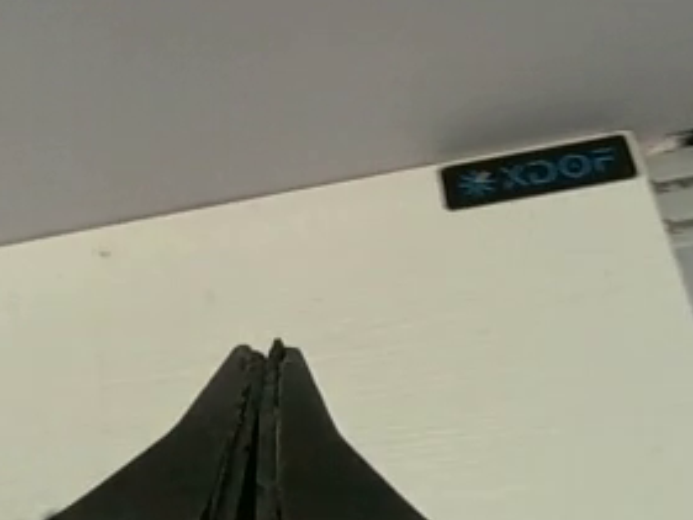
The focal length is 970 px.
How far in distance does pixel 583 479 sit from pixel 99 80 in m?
0.314

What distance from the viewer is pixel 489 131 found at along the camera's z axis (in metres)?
0.558

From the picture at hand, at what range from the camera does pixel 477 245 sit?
1.774 feet

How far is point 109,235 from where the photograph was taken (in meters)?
0.594

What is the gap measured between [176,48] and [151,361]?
0.565 ft

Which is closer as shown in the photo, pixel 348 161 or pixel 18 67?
pixel 18 67

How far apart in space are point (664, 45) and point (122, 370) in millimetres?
343

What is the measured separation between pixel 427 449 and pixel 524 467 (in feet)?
0.154

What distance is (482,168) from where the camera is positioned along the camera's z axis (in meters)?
0.571

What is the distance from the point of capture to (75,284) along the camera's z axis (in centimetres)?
57.7

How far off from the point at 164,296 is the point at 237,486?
478 mm

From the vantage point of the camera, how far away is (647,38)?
51.0cm

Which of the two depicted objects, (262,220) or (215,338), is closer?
(215,338)

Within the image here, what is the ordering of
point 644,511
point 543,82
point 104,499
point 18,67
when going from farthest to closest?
1. point 543,82
2. point 18,67
3. point 644,511
4. point 104,499

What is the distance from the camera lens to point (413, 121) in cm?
54.7

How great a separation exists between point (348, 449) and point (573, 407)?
39.3cm

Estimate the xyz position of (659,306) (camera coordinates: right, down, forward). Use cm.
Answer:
(15.9, 2.4, 49.8)

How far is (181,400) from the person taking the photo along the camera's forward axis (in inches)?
20.44

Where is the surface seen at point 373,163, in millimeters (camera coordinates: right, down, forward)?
(16, -57, 573)

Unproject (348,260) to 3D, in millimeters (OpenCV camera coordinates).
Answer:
(1, 0, 551)

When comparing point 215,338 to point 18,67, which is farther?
point 215,338

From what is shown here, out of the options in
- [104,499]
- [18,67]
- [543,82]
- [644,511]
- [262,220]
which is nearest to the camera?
[104,499]

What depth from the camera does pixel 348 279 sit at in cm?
54.3
